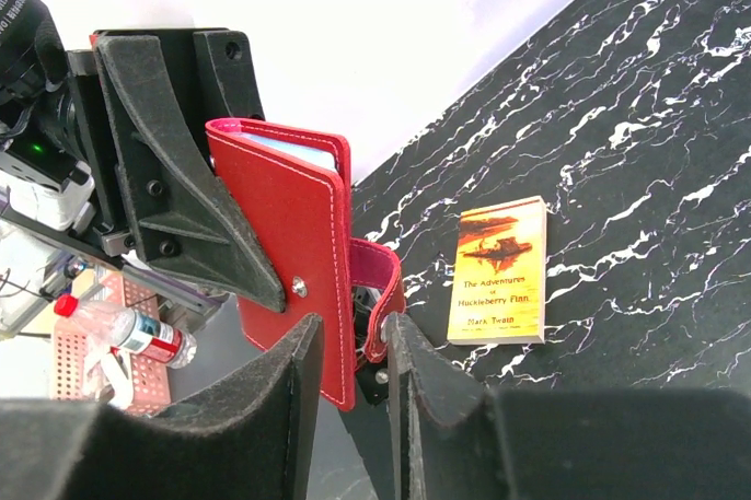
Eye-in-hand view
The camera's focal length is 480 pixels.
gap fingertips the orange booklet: 42.2cm
